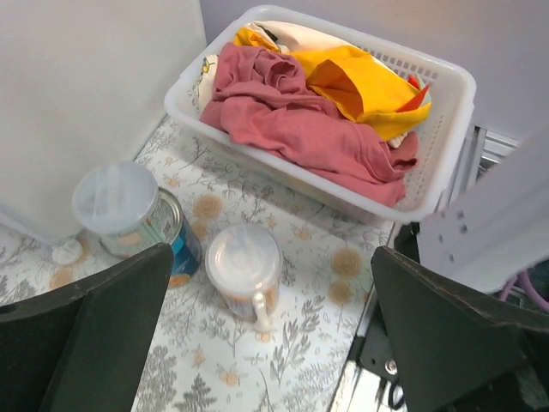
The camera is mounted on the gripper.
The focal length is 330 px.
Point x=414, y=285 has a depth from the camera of 10 cm.
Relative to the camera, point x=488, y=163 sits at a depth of 50 cm.
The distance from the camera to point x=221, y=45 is 46 cm.
